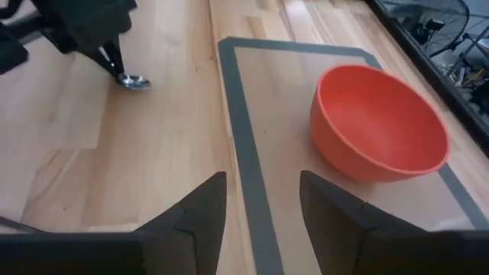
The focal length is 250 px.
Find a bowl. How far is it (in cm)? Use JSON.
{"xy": [378, 122], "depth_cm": 32.5}
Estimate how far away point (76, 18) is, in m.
0.211
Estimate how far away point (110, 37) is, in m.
0.238
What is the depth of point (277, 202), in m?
0.259
